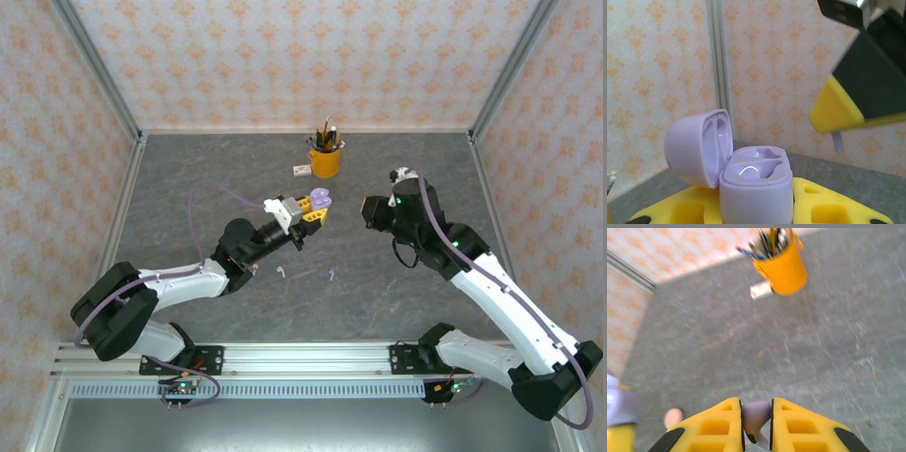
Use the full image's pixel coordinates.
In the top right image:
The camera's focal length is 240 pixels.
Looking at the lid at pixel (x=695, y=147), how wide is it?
0.019 m.
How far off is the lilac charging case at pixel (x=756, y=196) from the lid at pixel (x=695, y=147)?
0.019 m.
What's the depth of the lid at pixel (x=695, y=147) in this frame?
0.060 m.
